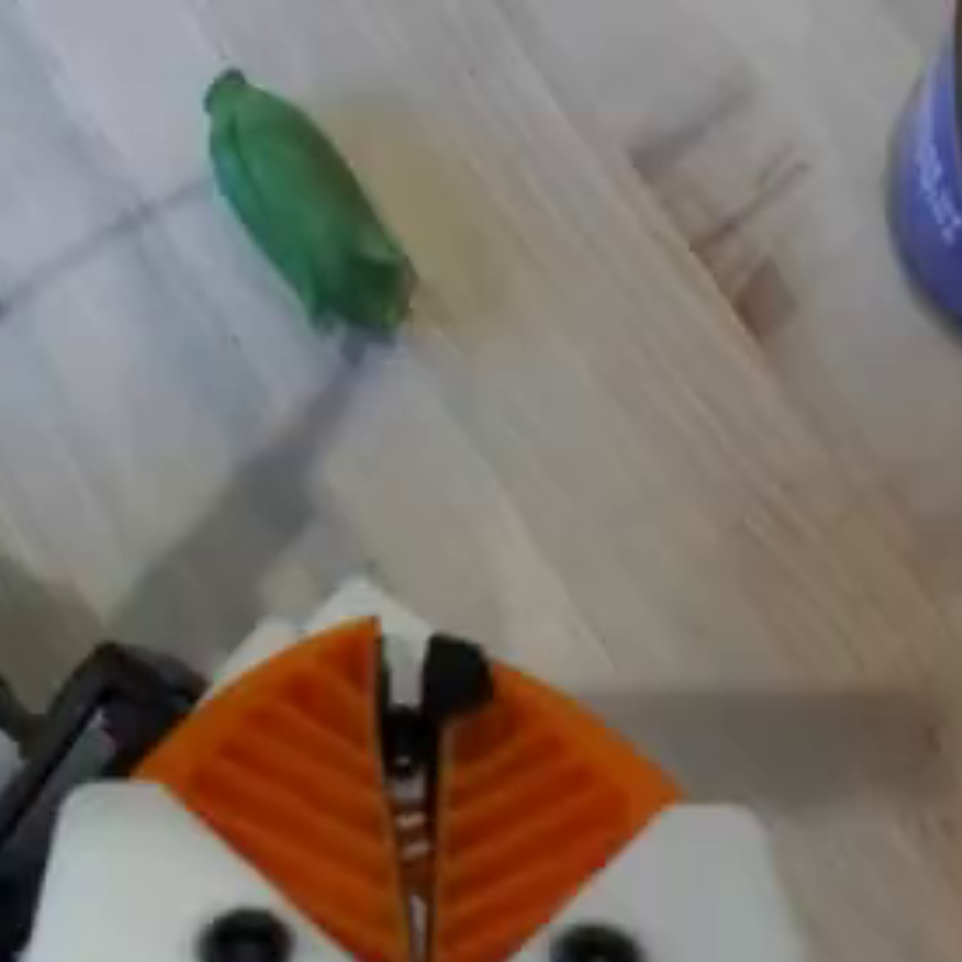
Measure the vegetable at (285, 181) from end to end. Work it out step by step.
Real size ≈ 9.4 cm
Endpoints: (215, 80), (390, 333)
Apparent size = √((390 − 215)² + (333 − 80)²) = 308 px
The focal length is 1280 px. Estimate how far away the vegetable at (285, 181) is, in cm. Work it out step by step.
Distance = focal length × real size ÷ apparent size = 1280 × 9.4 ÷ 308 = 39.1 cm
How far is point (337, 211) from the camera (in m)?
0.384
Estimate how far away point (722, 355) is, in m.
0.401
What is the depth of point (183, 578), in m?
0.413
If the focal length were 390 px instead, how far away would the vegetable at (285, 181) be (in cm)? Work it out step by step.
Distance = focal length × real size ÷ apparent size = 390 × 9.4 ÷ 308 = 11.9 cm
